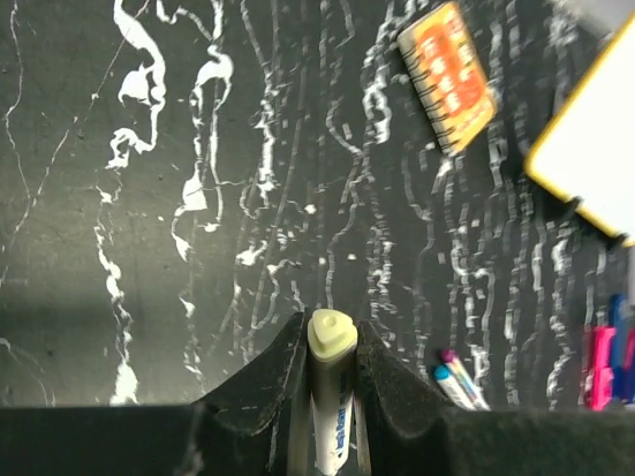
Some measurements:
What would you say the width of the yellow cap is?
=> 1.3 cm.
